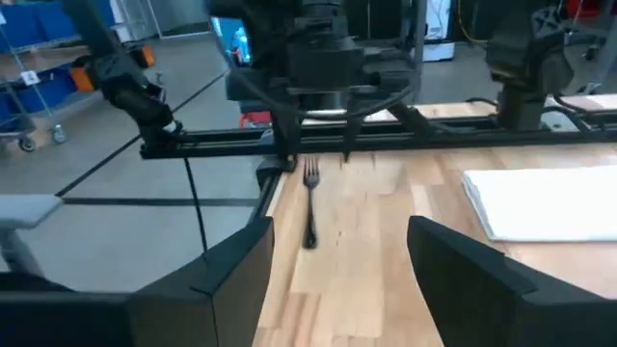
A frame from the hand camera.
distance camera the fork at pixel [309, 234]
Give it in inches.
The estimated depth of the fork at pixel [309, 234] from the camera is 14.0 inches.
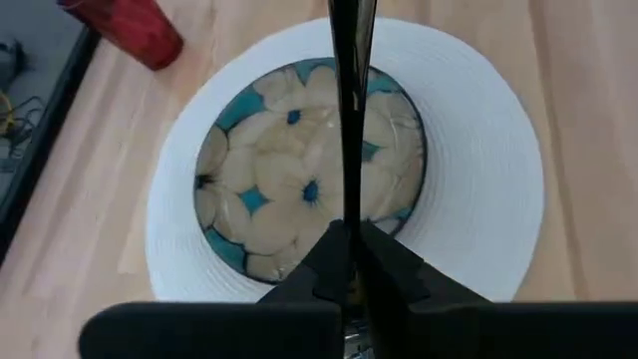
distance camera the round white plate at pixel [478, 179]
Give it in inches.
The estimated depth of the round white plate at pixel [478, 179] from the camera is 10.1 inches.
